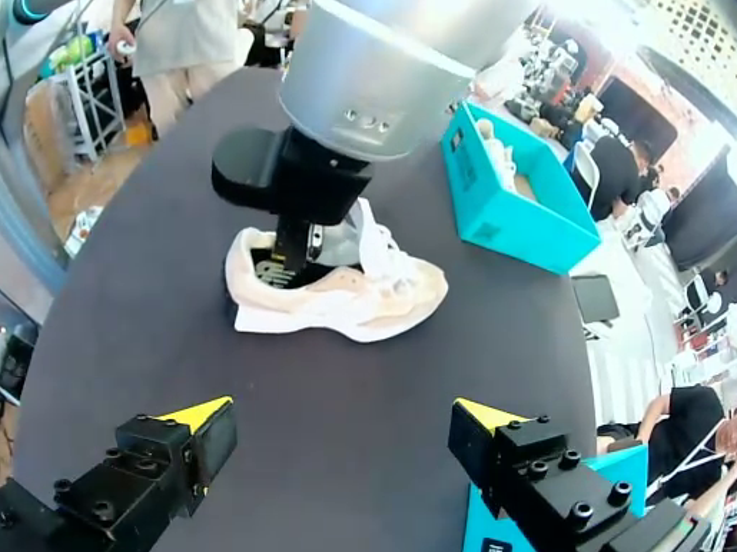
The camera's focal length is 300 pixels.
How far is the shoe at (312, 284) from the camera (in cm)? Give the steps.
Actual size ≈ 22.0 cm
Edge pixels: (235, 305), (413, 258)
Apparent size = √((413 - 235)² + (305 - 258)²) = 184 px
Depth = focal length · actual size / apparent size = 300 · 22.0 / 184 = 35.9 cm
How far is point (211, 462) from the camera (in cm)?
8.3
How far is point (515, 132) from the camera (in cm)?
62.4
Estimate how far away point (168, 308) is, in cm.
34.8
